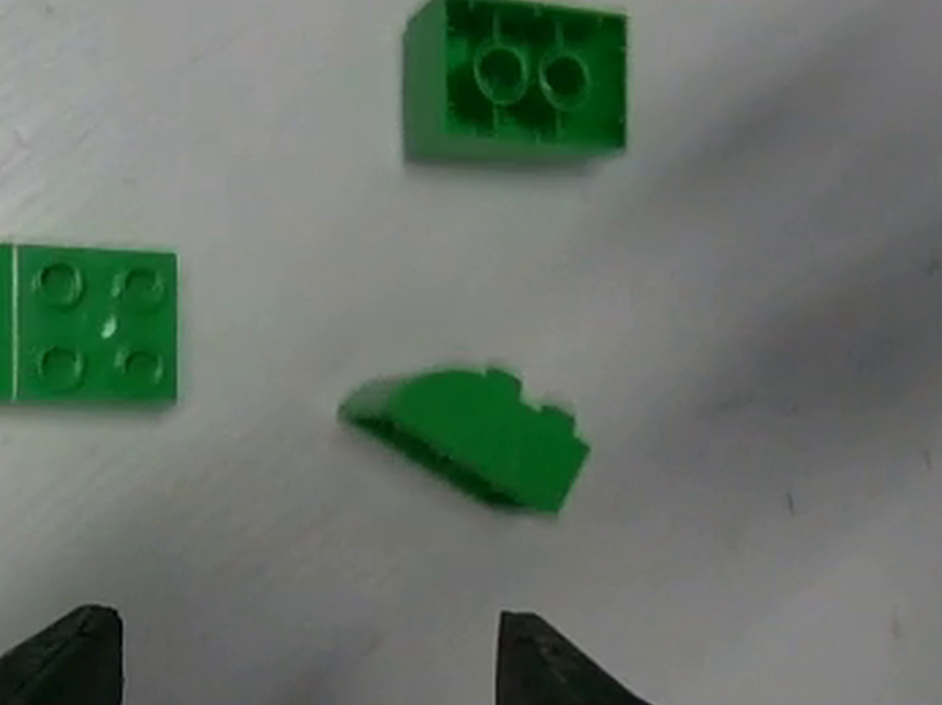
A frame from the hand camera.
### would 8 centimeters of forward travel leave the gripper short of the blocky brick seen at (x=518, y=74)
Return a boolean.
True

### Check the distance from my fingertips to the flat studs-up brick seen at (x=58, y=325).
9.6 centimeters.

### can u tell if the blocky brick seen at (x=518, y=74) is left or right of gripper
Right.

